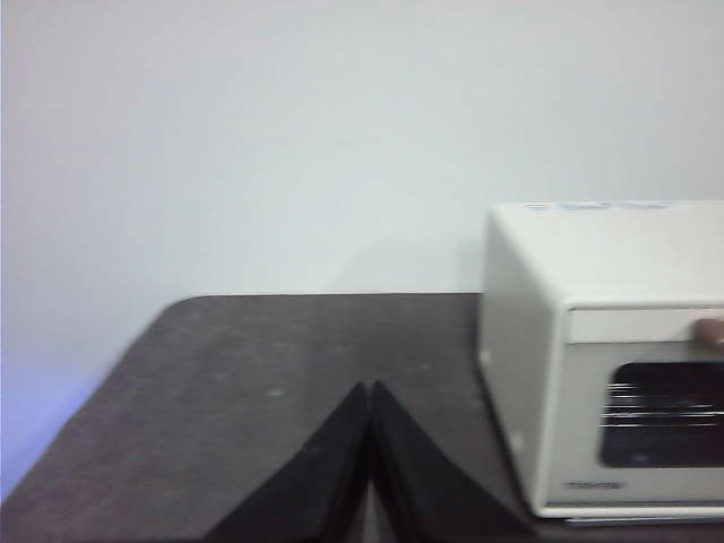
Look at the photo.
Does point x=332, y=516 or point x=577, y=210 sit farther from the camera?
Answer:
point x=577, y=210
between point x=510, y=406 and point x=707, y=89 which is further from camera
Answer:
point x=707, y=89
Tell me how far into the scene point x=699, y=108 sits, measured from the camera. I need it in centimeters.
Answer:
68.7 centimeters
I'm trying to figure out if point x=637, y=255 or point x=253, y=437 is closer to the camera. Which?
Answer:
point x=637, y=255
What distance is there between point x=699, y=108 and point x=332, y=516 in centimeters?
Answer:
79.6 centimeters
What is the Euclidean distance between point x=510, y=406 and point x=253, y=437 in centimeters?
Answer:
24.7 centimeters
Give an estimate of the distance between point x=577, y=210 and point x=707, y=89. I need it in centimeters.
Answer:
37.8 centimeters
